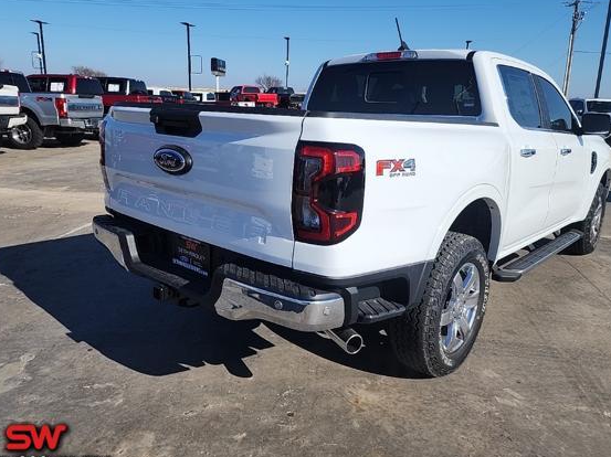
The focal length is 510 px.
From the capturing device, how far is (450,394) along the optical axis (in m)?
2.97

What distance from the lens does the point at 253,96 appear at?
2964 cm

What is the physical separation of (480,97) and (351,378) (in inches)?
82.1

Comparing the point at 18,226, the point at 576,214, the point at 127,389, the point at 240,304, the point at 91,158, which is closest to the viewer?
the point at 240,304

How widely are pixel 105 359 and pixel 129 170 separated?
1229 mm

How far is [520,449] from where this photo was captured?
99.0 inches

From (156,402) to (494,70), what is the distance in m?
3.12

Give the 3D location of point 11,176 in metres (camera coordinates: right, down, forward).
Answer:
(-5.87, -1.05, 10.17)

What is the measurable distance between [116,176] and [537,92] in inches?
133

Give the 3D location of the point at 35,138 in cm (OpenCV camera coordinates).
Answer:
(-768, -257, 1448)

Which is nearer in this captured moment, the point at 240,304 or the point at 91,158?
the point at 240,304

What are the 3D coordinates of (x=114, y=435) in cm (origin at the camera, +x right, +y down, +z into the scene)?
(-95, 103, 256)

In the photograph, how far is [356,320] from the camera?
238 centimetres

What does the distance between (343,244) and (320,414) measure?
3.50 feet

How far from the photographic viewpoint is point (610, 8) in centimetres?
3573

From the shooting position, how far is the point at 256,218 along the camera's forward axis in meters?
2.42

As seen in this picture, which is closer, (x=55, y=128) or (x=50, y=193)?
(x=50, y=193)

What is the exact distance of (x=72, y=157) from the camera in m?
13.5

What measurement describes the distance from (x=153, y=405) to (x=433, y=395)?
1581 mm

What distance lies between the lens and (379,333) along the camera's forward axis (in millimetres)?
3736

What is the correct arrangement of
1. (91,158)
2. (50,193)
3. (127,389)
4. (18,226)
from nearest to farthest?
(127,389), (18,226), (50,193), (91,158)

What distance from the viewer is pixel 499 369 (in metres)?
3.27

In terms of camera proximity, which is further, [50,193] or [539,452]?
[50,193]
